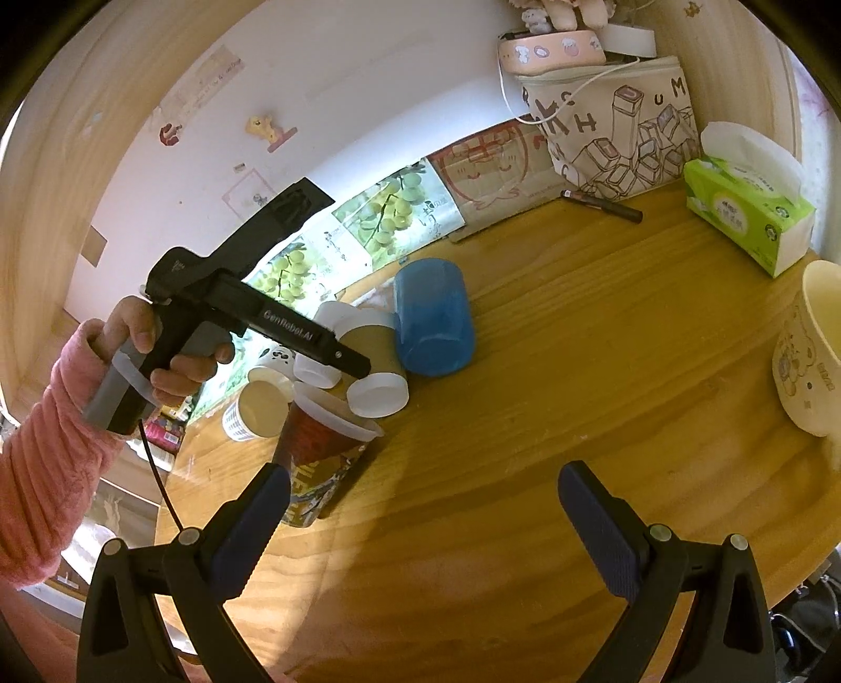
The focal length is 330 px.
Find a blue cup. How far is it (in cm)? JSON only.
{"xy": [433, 318], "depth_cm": 25.6}
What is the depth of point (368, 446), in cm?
29.0
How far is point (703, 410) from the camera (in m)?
0.159
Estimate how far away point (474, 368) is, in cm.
27.8
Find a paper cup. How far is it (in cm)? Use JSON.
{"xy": [376, 389], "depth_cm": 25.6}
